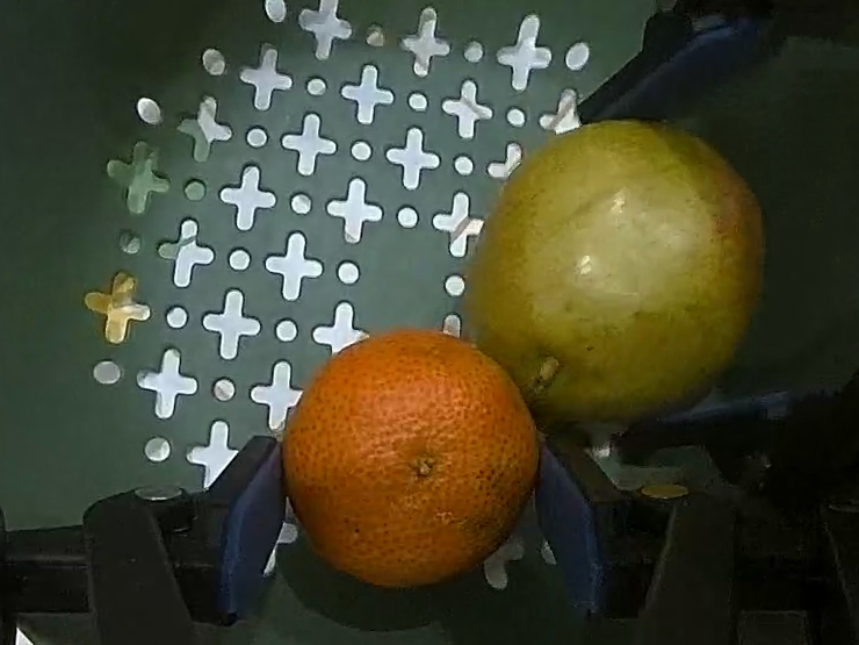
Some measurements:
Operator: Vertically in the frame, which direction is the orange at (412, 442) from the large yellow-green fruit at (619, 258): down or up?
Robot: down
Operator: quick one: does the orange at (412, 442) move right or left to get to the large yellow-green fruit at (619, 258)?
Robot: right
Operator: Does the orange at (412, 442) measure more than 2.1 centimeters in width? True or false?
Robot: true
